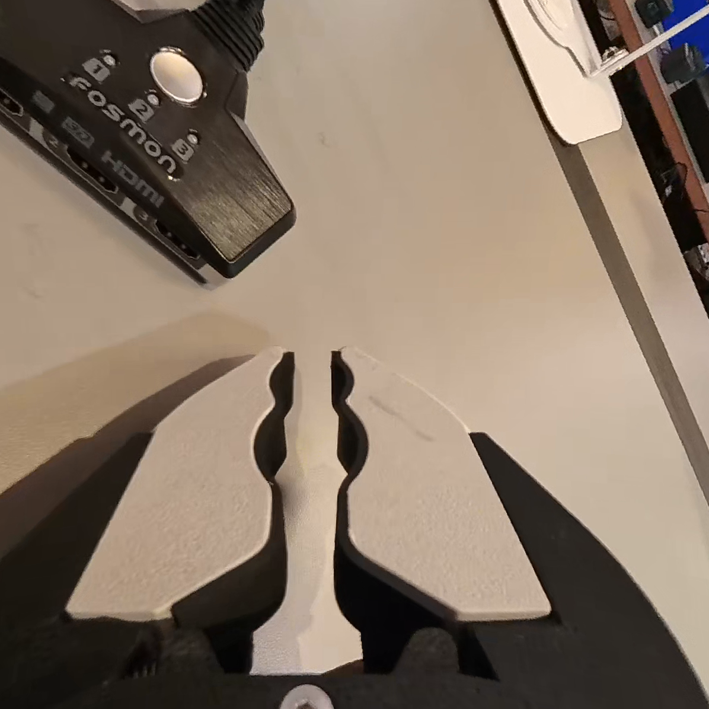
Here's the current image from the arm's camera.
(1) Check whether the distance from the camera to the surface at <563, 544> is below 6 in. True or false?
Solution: True
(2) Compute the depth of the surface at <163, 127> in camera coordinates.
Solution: Around 5.1 in
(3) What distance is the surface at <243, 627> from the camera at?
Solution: Around 2.8 in
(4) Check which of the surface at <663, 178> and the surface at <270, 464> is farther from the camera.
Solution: The surface at <663, 178>
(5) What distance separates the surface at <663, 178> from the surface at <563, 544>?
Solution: Around 65.3 in
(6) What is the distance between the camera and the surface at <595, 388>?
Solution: Around 12.0 in
